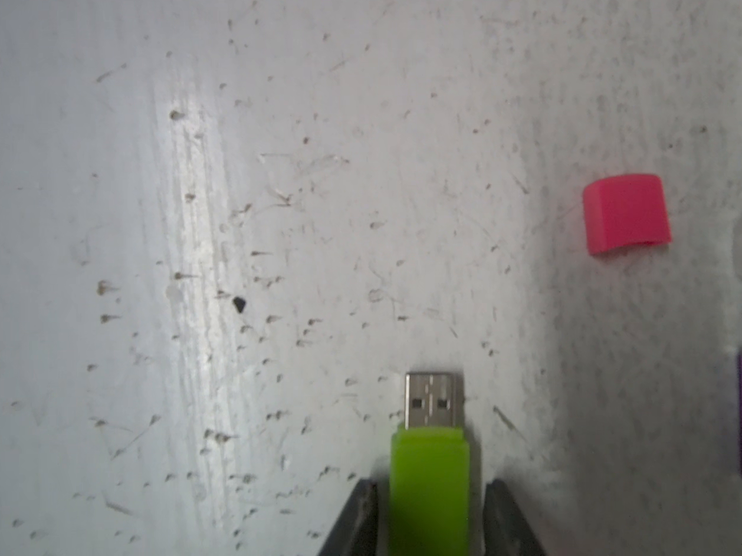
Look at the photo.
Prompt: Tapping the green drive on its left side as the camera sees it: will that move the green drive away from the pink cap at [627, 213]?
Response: No

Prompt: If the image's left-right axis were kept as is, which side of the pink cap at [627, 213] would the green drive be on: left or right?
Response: Left

